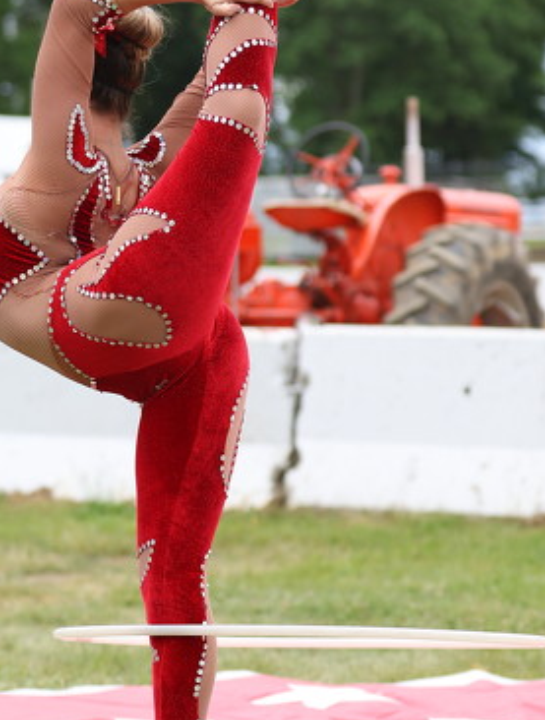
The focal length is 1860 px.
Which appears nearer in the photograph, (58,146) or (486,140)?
(58,146)

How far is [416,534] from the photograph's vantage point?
27.0ft

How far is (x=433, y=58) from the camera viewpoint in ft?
200

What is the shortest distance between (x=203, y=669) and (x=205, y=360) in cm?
67

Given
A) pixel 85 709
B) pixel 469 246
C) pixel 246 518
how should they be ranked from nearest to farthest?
pixel 85 709, pixel 246 518, pixel 469 246

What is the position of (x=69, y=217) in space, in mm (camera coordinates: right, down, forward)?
(-427, -301, 3902)

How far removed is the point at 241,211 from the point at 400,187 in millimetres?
8567

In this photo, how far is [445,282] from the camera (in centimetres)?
1111

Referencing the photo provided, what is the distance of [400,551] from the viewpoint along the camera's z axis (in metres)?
7.93

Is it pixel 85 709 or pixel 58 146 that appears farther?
pixel 85 709

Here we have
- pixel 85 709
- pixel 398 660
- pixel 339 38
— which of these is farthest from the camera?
pixel 339 38

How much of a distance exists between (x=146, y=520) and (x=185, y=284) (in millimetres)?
595

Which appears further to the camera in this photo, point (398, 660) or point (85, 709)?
point (398, 660)

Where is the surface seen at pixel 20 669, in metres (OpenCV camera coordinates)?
(-0.82, 1.00, 6.04)

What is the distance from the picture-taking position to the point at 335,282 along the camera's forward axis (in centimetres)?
1197

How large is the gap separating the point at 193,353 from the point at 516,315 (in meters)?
8.39

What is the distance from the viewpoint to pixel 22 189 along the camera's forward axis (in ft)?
12.7

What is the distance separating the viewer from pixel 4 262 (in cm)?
389

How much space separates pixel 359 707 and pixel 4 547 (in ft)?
9.85

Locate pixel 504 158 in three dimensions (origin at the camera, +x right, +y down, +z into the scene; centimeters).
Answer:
(849, -738, 6796)

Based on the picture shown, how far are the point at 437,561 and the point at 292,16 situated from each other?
179 ft

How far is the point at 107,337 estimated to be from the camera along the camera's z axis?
3699mm

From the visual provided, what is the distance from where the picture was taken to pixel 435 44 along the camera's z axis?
60.4 m
